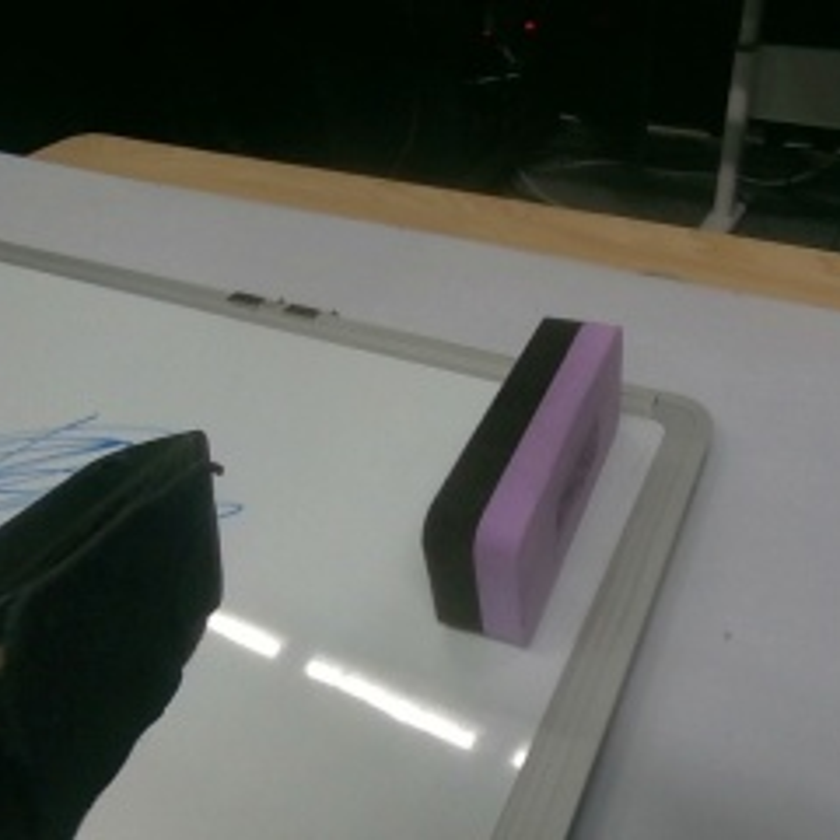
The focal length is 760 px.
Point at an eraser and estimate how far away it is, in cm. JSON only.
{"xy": [509, 505], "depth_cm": 20.3}
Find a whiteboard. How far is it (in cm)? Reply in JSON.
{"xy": [358, 726], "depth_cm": 21.3}
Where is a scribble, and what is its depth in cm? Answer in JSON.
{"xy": [8, 463], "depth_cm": 30.0}
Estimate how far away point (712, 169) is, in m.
2.004
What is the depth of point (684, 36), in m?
1.720
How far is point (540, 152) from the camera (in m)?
2.104
